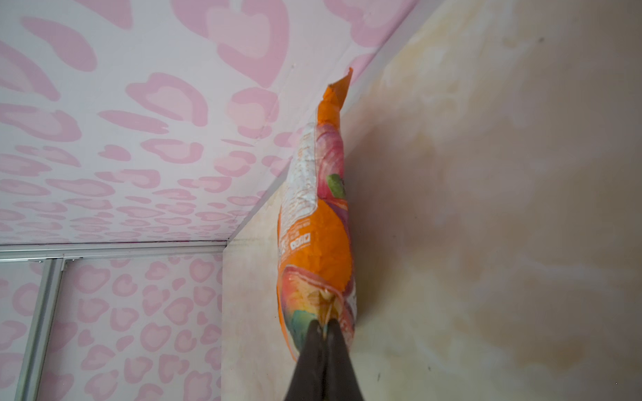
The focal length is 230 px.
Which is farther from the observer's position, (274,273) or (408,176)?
(274,273)

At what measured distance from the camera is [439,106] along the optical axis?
0.372 feet

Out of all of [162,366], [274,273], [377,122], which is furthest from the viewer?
[162,366]

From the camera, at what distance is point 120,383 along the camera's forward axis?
0.601 meters

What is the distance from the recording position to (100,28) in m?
0.151

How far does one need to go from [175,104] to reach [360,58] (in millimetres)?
171

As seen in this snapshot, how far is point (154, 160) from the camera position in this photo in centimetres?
30.0

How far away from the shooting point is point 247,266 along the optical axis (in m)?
0.445

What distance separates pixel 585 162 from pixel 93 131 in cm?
36.3

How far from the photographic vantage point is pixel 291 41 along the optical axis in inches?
6.66

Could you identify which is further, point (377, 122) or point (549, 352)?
point (377, 122)

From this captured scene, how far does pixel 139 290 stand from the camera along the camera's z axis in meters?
0.670

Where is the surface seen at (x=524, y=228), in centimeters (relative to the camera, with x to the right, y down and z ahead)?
(7.1, 0.9, 8.2)

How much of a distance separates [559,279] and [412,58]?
0.377 ft

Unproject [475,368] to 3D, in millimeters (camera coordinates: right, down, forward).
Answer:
(62, 63, 93)

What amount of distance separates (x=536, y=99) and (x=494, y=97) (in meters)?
0.014

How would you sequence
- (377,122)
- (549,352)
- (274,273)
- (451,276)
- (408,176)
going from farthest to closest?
(274,273)
(377,122)
(408,176)
(451,276)
(549,352)

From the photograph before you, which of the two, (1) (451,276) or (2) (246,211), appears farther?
(2) (246,211)

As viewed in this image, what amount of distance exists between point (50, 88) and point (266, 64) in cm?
17.7

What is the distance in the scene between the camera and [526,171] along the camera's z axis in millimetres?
82

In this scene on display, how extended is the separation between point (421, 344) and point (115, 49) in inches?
10.24

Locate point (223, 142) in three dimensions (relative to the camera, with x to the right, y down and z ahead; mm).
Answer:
(-117, -64, 277)

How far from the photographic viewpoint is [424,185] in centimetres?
11.7
